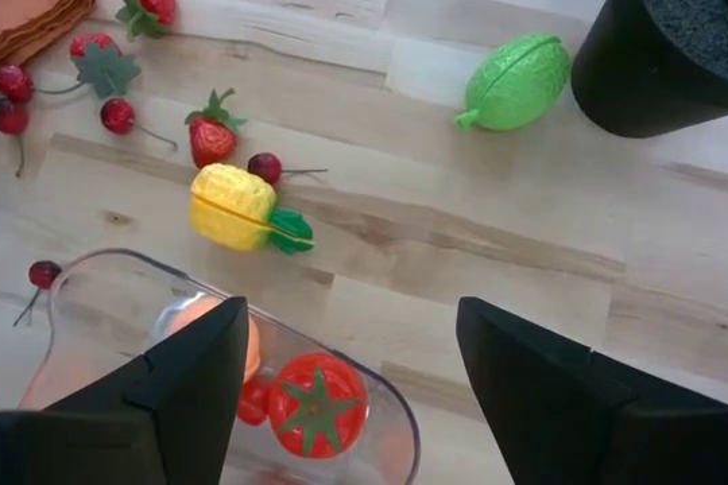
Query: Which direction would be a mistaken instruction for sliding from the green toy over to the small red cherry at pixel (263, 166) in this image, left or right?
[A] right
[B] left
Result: A
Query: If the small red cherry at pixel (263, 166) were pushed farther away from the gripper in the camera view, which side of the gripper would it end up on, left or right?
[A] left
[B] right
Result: A
